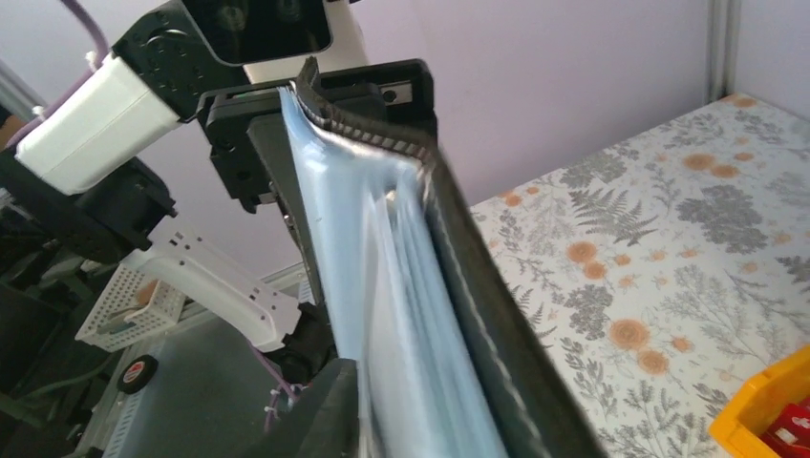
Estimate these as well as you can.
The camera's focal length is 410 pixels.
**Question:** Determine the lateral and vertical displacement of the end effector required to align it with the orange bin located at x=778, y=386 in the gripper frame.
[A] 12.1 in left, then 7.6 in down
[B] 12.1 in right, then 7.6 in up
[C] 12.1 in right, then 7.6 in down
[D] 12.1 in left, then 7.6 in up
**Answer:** C

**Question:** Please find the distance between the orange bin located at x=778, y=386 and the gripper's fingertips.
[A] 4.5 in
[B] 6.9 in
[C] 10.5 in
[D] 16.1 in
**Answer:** D

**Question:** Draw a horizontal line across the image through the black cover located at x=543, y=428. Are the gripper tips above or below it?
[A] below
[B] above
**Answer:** B

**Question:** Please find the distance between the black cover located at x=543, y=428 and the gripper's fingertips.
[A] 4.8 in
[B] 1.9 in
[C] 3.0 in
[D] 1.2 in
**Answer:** B

